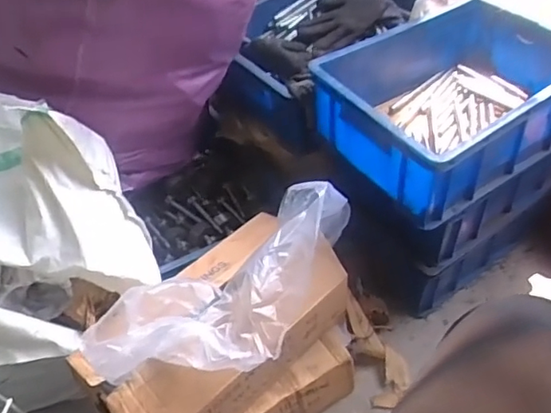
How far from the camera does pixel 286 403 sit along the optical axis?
87.1 centimetres

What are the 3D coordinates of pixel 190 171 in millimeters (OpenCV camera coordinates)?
(-177, -74, 1228)

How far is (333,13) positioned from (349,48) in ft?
0.83

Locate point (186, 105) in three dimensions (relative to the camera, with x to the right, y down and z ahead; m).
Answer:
(-0.145, -0.166, 0.962)

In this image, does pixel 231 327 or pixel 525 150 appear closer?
pixel 231 327

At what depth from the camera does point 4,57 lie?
2.857 ft

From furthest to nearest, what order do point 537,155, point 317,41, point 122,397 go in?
point 317,41
point 537,155
point 122,397

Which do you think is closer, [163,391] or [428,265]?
[163,391]

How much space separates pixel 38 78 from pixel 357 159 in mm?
500

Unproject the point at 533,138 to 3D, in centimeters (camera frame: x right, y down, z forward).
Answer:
(41.4, -11.0, 90.0)

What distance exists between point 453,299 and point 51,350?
28.55 inches

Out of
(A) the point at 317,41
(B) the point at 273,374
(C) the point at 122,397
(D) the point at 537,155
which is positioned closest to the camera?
(C) the point at 122,397

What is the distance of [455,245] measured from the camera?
0.97m

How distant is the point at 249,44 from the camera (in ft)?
3.42

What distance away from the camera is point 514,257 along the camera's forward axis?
3.697ft

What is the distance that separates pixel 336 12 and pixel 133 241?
0.61 metres

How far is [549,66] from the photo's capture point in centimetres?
96.9

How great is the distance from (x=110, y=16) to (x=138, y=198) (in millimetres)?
413

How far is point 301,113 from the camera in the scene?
3.204 ft

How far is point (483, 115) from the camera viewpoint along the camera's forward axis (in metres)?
1.00

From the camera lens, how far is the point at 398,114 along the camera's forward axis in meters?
1.03

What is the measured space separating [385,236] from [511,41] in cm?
42.6
